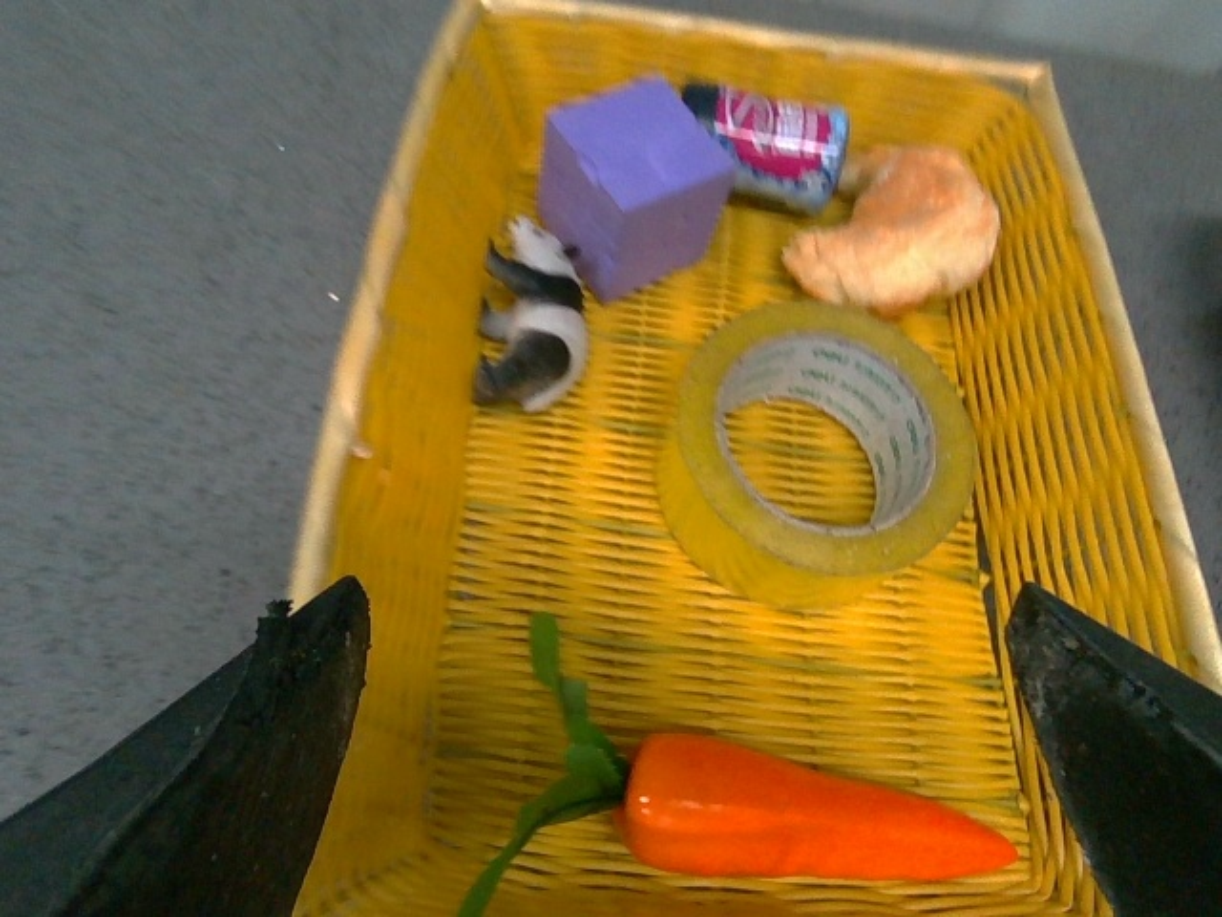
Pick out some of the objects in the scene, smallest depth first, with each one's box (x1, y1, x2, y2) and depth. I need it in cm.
1. orange toy carrot: [458, 613, 1018, 917], 22.5 cm
2. yellow tape roll: [657, 302, 976, 609], 28.5 cm
3. yellow basket: [292, 0, 1222, 917], 28.7 cm
4. toy panda figurine: [474, 216, 588, 413], 29.1 cm
5. purple cube: [538, 78, 735, 302], 29.2 cm
6. purple battery: [682, 82, 850, 212], 34.3 cm

